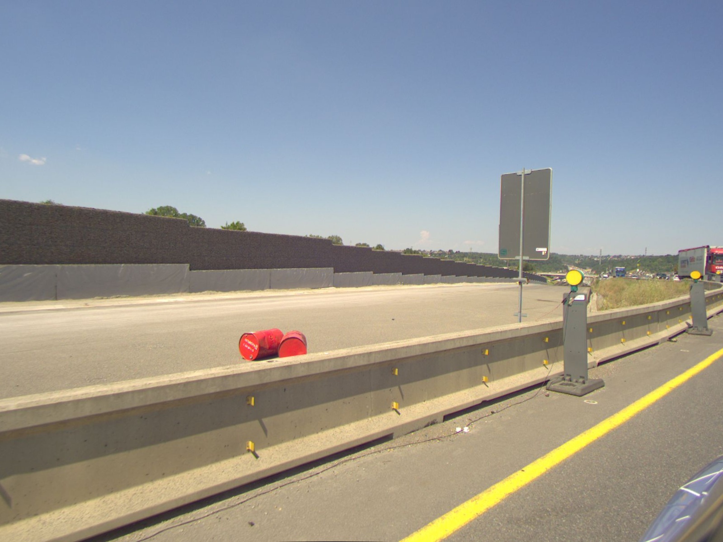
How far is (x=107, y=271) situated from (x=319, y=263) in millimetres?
23435

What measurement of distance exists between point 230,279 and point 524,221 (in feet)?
89.5

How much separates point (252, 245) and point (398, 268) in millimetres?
32207

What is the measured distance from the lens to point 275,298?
27.6 m

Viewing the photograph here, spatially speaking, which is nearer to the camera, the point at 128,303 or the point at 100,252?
the point at 128,303

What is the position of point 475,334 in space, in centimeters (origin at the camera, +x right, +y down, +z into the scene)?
(361, 193, 1461)

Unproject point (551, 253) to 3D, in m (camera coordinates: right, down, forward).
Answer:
(4.29, -0.39, 10.42)

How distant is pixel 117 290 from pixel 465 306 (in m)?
20.4

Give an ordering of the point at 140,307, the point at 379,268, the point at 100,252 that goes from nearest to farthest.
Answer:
the point at 140,307 → the point at 100,252 → the point at 379,268

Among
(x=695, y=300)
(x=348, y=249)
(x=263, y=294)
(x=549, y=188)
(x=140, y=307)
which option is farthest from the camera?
(x=348, y=249)

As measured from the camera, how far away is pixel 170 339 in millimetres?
11287

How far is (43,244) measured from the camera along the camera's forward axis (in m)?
22.1

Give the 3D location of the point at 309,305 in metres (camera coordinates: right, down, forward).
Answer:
(-2.71, 1.72, 22.94)

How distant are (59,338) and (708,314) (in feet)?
59.4

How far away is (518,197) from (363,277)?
44.2 metres

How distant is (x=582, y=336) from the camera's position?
592 cm

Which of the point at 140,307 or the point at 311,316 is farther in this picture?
the point at 140,307

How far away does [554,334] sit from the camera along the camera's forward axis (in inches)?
252

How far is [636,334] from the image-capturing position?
8716mm

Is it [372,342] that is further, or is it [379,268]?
[379,268]

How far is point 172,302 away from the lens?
73.1ft

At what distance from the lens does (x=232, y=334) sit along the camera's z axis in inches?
491

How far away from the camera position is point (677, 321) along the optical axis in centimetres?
1094
